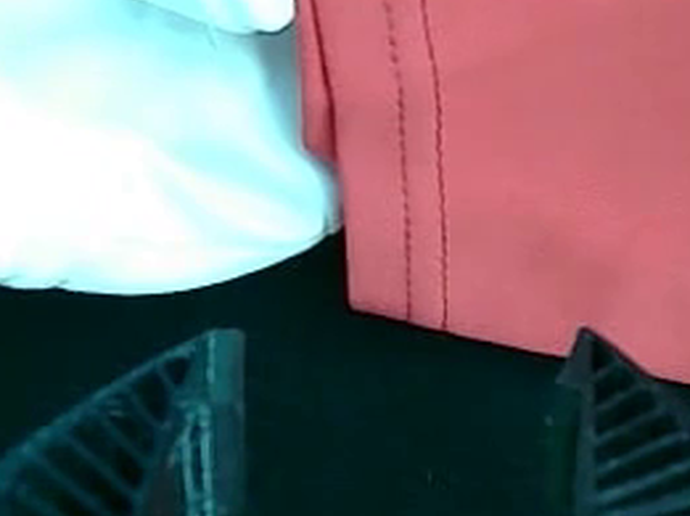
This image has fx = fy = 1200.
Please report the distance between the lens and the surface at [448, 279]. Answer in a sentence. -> The distance between the camera and the surface at [448, 279] comes out to 0.213 m.
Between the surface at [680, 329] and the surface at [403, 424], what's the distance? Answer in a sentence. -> The distance from the surface at [680, 329] to the surface at [403, 424] is 0.055 m.
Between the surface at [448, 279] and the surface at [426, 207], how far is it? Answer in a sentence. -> The distance of the surface at [426, 207] from the surface at [448, 279] is about 0.015 m.
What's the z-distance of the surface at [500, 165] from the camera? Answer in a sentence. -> The picture puts the surface at [500, 165] at a depth of 0.206 m.
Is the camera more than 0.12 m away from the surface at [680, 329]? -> Yep
